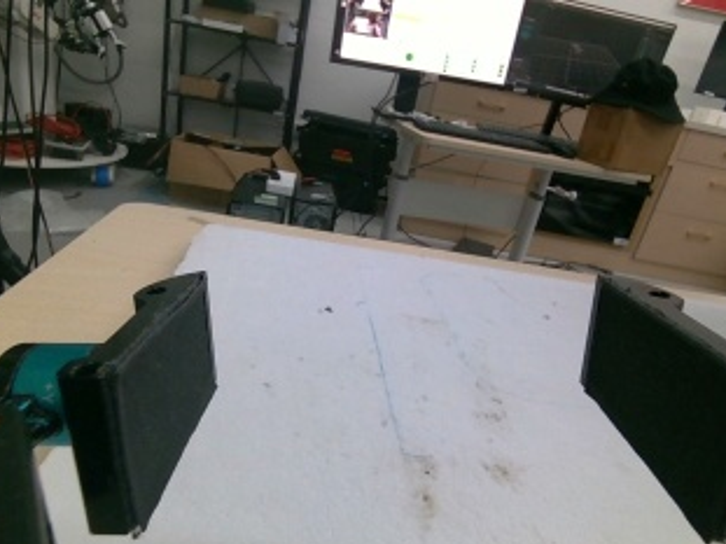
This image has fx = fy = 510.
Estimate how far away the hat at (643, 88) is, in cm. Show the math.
Actual size ≈ 14.5 cm
Edge pixels: (638, 109), (651, 61)
Apparent size = √((651 - 638)² + (109 - 61)²) = 50 px
Distance = focal length × actual size / apparent size = 510 × 14.5 / 50 = 147.9 cm
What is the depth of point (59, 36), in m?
2.244
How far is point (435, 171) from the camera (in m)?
2.442
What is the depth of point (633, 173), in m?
1.565
